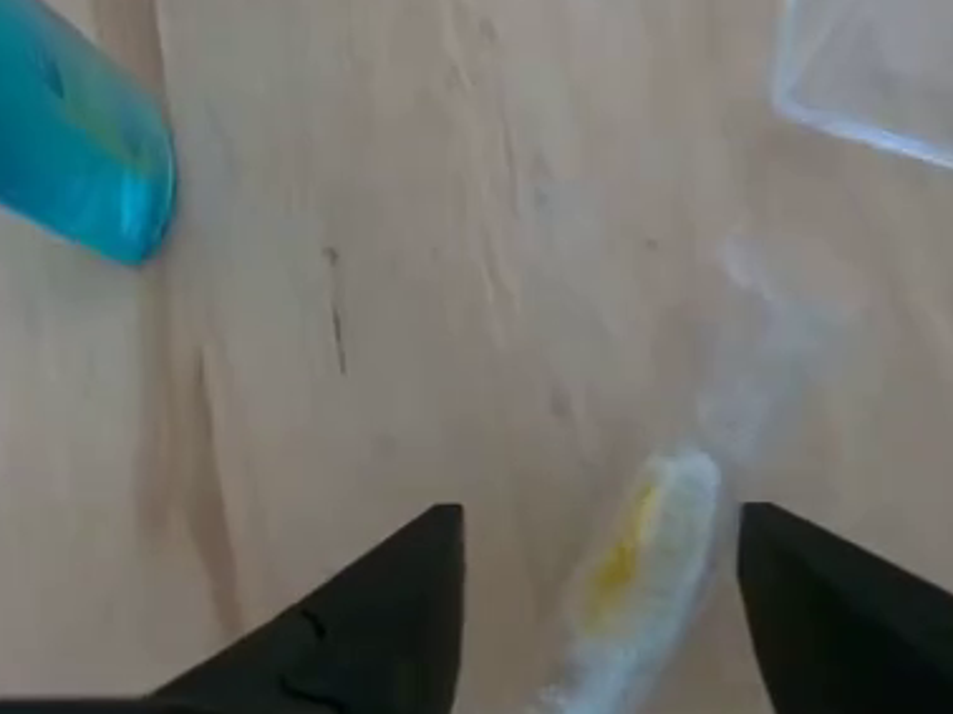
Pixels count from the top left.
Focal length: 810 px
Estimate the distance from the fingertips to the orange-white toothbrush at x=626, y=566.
About 20 mm.
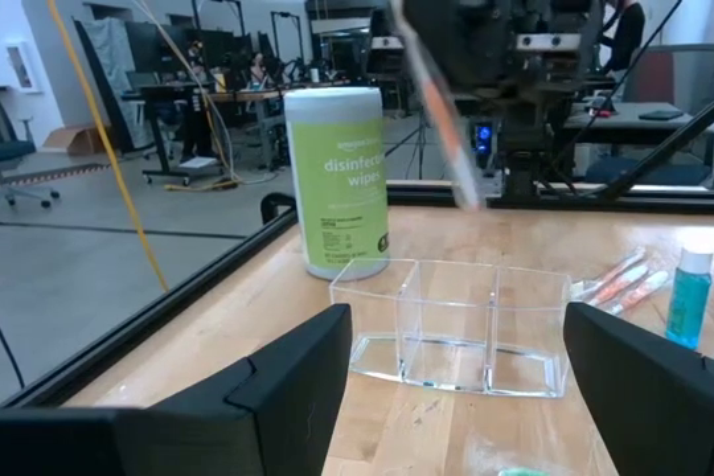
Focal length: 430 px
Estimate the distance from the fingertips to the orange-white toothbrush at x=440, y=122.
About 183 mm.
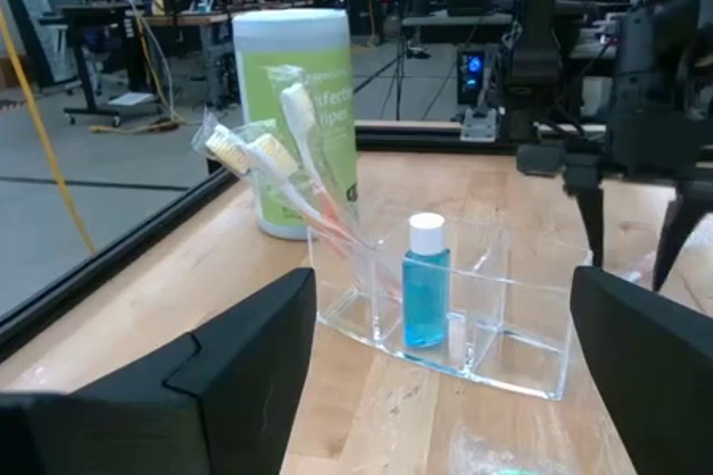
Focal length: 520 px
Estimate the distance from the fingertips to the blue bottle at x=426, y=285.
About 242 mm.
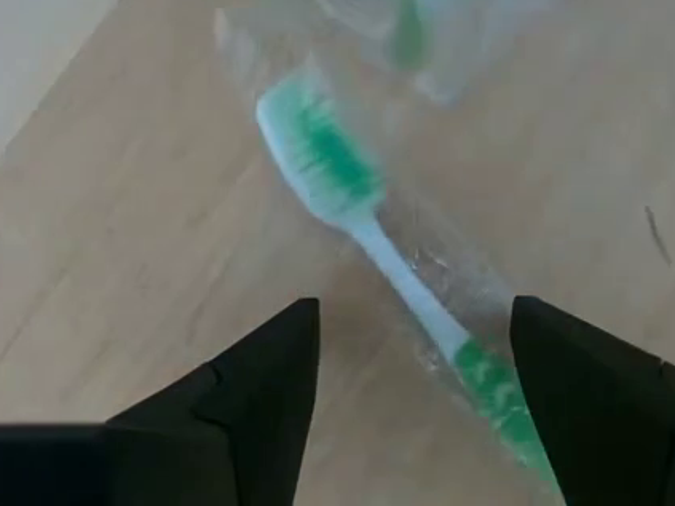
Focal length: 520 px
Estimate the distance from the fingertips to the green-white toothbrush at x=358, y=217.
About 24 mm.
